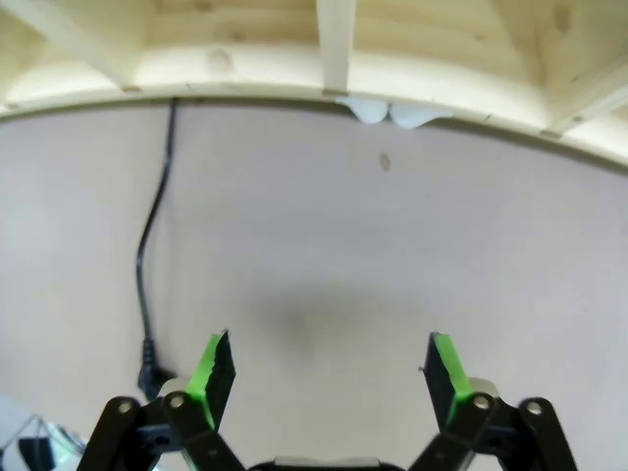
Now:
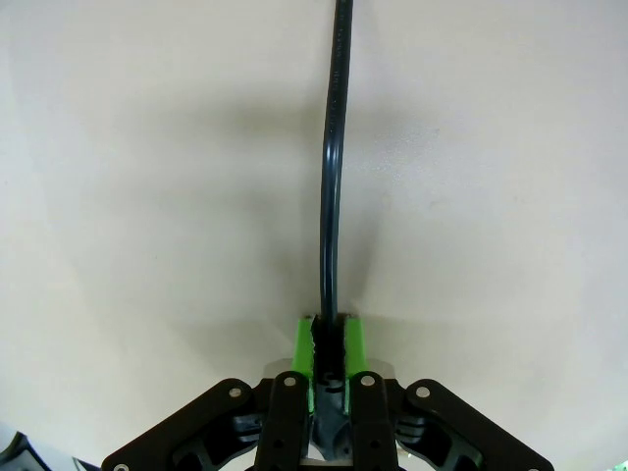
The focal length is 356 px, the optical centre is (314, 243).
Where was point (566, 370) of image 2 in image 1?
[282, 386]
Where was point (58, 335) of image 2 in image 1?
[46, 329]
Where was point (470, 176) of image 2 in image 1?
[203, 273]
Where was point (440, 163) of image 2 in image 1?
[190, 268]
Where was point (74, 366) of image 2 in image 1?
[50, 347]
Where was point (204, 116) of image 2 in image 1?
[113, 243]
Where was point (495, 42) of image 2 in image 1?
[217, 213]
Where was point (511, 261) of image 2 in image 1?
[226, 314]
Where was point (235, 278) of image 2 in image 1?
[119, 308]
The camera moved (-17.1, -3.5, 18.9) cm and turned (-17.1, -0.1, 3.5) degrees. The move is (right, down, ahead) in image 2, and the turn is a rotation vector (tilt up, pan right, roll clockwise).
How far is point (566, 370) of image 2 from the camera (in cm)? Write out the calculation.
In image 1: (282, 386)
Lens distortion: too large to triangulate
Estimated depth ≈ 16.0 cm
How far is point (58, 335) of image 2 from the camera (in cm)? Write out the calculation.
In image 1: (46, 329)
Lens distortion: too large to triangulate
Estimated depth ≈ 17.2 cm
